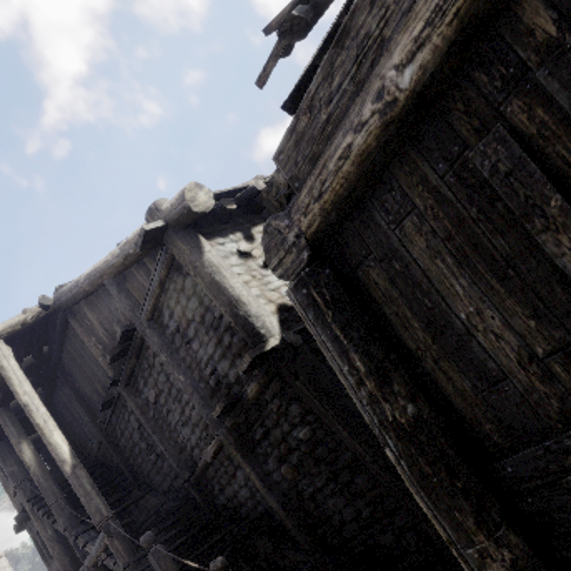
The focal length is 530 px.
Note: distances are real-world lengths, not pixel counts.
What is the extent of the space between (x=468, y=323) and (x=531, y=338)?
0.40 meters

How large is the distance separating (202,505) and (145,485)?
8.79ft

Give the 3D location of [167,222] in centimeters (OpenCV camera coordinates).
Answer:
(-204, -103, 916)

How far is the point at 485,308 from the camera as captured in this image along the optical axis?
363cm

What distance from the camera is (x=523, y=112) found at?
10.7ft

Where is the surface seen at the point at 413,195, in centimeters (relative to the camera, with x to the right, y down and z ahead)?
(81, -55, 380)

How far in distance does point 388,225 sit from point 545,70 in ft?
4.05

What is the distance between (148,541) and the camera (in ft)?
28.2

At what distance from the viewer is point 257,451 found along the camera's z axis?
9.22 meters

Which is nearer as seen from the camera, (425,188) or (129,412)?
(425,188)

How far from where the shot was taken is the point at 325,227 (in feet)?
14.2

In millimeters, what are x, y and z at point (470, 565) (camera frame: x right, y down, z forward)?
(1315, 2006, 3717)

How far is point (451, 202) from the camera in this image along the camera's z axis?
3.63m

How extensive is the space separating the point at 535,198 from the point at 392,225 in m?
0.96

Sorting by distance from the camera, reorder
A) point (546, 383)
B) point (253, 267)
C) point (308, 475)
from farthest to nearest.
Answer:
point (253, 267) → point (308, 475) → point (546, 383)

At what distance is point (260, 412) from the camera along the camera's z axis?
8.89 metres

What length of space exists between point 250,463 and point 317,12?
684 cm

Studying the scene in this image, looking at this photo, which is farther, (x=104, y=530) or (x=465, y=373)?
(x=104, y=530)

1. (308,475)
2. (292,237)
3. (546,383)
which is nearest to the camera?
(546,383)

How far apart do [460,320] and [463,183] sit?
0.87 meters

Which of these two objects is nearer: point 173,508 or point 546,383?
point 546,383

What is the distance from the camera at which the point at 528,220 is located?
3267mm

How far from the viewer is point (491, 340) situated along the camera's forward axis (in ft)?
11.9
